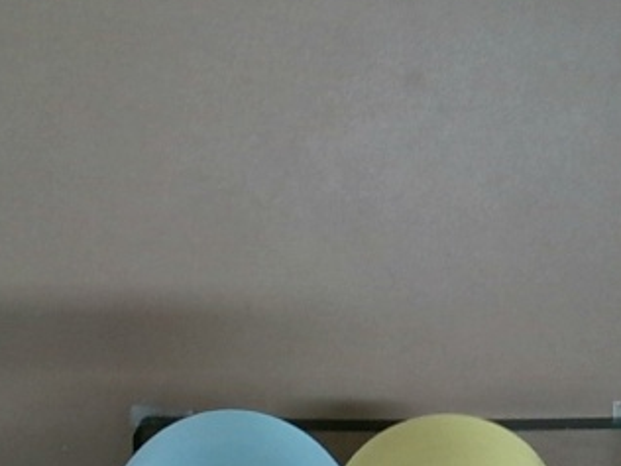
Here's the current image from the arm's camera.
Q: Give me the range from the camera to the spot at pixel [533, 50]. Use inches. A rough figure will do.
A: About 13 in.
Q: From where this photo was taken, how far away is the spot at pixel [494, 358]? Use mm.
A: About 330 mm.
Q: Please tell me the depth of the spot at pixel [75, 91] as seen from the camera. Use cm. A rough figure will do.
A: About 31 cm.
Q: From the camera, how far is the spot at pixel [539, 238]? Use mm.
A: About 331 mm.
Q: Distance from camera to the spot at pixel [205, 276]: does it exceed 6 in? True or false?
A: True.
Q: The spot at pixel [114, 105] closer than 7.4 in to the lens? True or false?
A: False.
